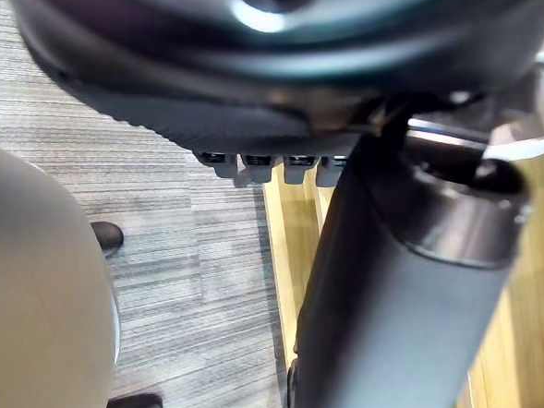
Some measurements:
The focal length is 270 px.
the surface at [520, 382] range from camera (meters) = 0.22
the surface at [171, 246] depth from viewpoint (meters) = 0.53
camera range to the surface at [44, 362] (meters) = 0.14
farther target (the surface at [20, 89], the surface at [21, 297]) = surface at [20, 89]
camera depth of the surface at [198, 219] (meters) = 0.55
